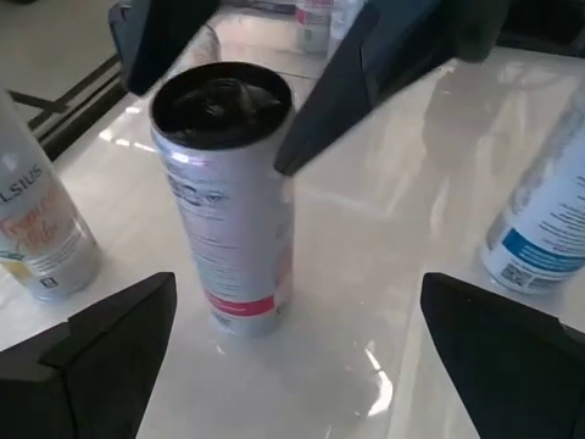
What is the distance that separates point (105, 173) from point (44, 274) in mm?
134

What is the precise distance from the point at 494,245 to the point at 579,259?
0.151ft

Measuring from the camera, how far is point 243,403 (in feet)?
0.74

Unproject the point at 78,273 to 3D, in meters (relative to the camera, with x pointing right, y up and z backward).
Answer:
(-0.146, -0.037, -0.260)

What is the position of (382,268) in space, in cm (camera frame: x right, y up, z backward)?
(6.4, -3.6, -28.9)

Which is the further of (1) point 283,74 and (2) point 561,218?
(1) point 283,74

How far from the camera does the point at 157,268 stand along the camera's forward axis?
0.28 metres

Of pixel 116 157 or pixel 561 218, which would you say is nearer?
pixel 561 218

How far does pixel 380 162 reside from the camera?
0.36 m

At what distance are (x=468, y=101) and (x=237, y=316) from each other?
344 millimetres

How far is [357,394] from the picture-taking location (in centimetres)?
23.1

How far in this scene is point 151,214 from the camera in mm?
319

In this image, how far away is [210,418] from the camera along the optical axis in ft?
0.72

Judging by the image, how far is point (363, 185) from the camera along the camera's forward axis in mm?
342

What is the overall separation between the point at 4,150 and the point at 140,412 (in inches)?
6.44

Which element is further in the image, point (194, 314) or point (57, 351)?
point (194, 314)

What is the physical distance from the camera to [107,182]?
1.123ft

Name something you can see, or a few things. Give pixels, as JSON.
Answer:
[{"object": "blue band", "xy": [544, 253]}]
